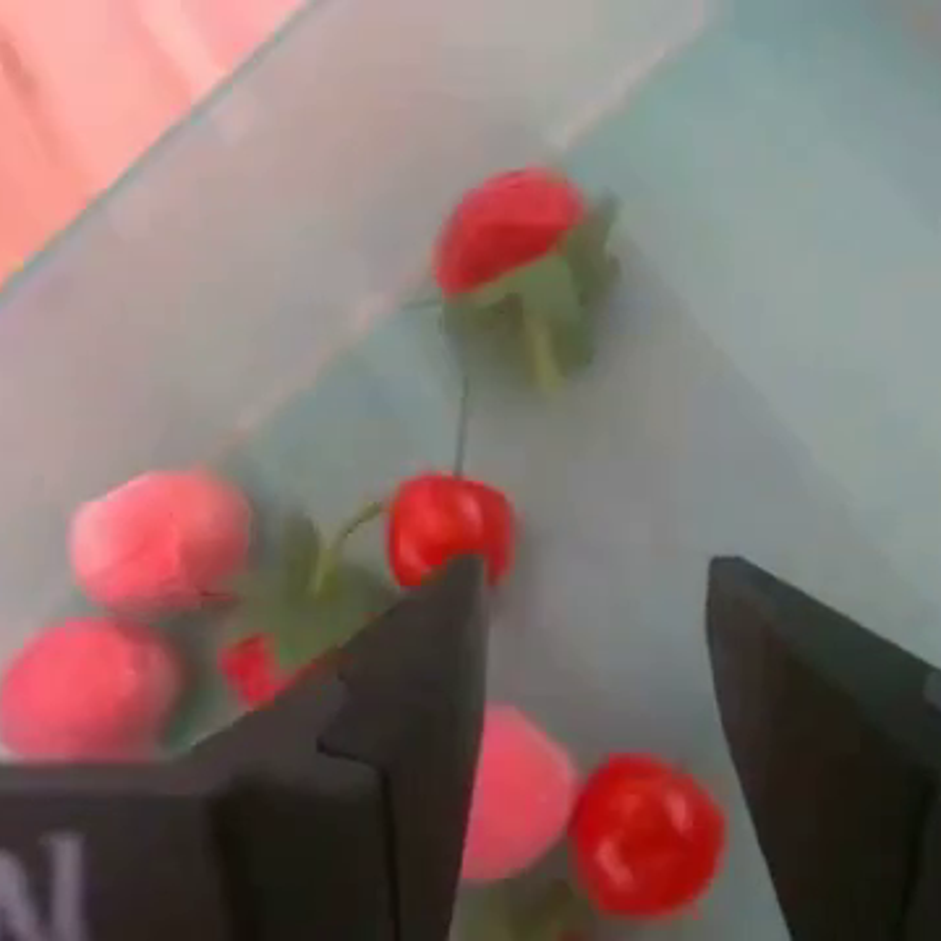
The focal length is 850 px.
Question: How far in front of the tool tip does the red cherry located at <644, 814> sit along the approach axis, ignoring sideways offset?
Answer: 1.3 cm

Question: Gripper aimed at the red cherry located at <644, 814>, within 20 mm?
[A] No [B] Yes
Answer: A

